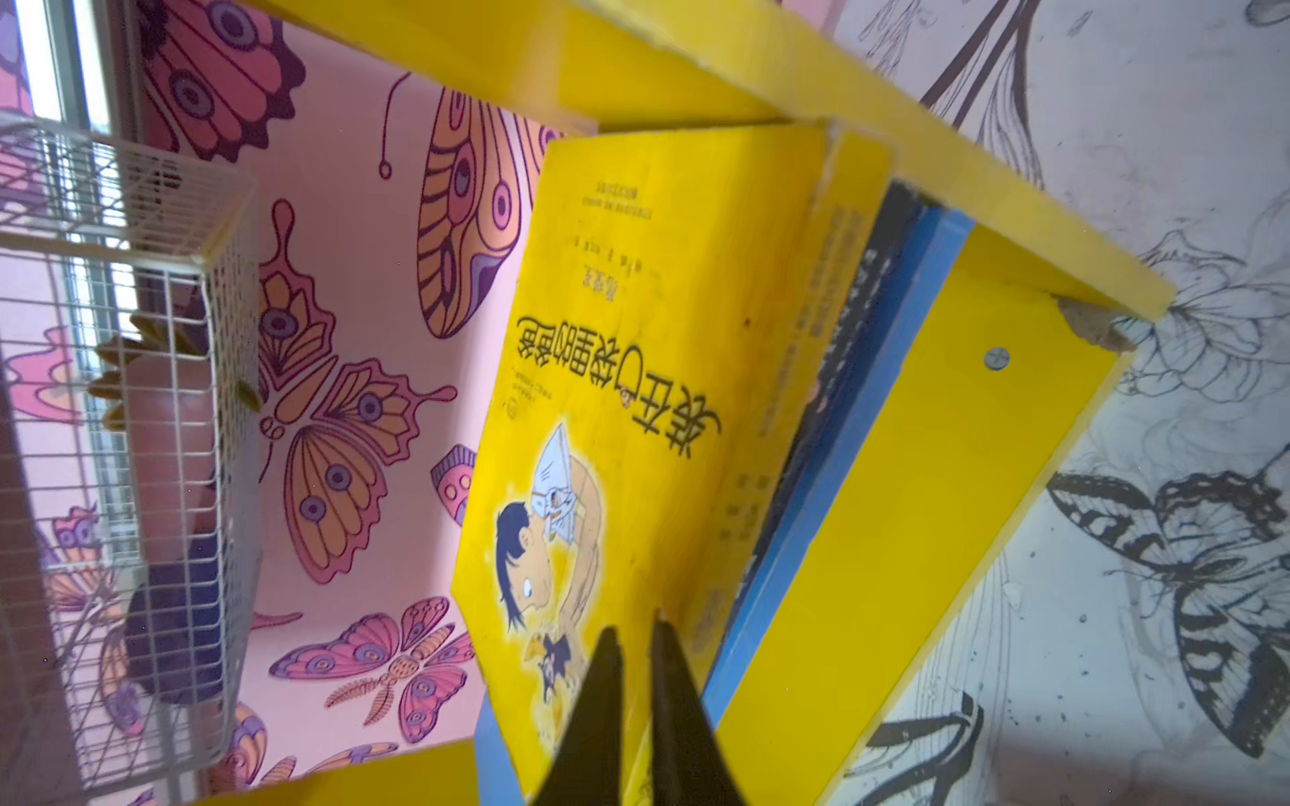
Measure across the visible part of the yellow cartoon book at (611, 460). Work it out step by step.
Actual size: about 20.0 cm
Edges: (508, 746), (732, 127)
Size in pixels = sqrt((732 - 508)^2 + (746 - 127)^2) = 658 px
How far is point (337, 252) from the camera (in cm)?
31.3
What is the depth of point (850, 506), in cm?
25.7
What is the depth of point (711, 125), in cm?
10.5
